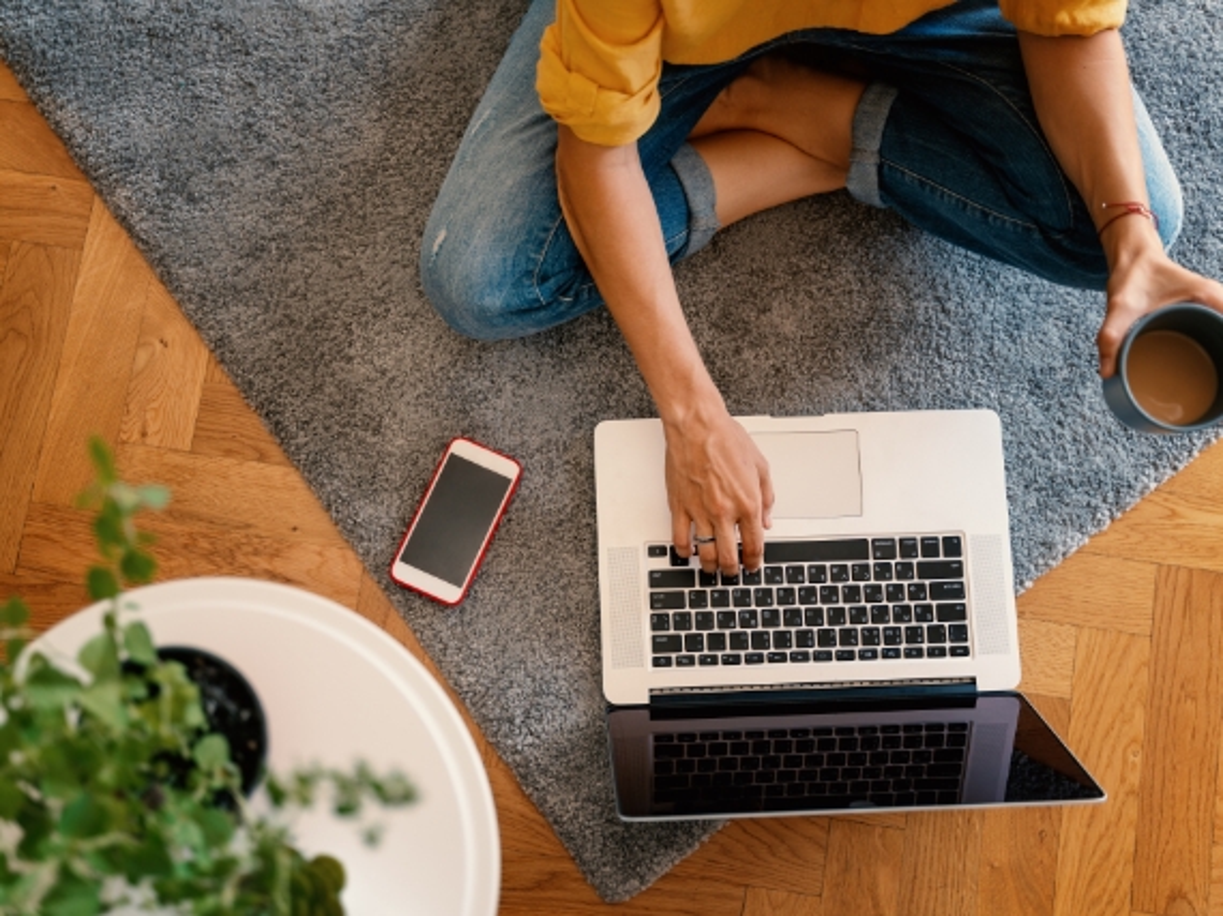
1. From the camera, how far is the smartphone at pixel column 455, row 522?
143 cm
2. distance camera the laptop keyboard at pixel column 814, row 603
135 cm
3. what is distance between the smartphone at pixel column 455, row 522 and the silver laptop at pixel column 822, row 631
34 cm
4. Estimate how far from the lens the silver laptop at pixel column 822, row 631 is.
134 cm
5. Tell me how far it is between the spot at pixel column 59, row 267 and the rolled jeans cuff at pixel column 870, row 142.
76 cm
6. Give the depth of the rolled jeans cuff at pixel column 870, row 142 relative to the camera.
137 cm
